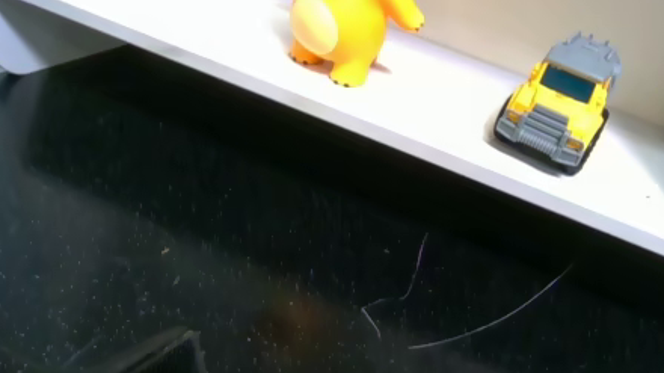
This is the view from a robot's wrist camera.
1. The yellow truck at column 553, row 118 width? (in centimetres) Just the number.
5.5
